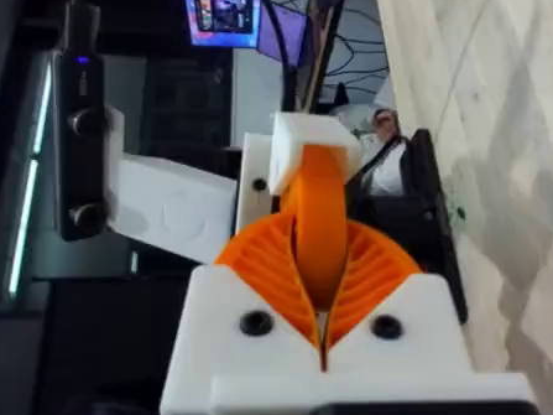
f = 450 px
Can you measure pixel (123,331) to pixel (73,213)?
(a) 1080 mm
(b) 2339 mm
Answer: (a) 1080 mm
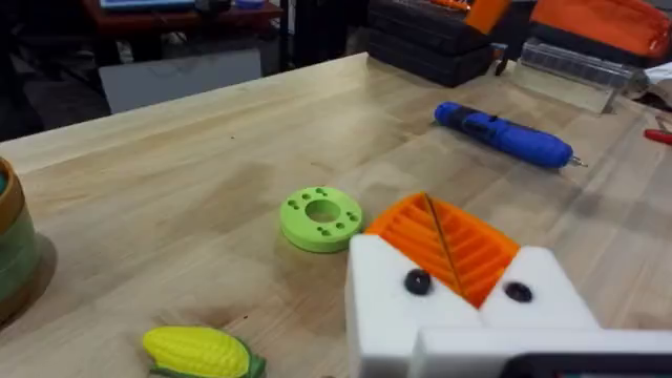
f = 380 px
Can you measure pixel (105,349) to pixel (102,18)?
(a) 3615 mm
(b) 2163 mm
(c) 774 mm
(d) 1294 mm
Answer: (d) 1294 mm
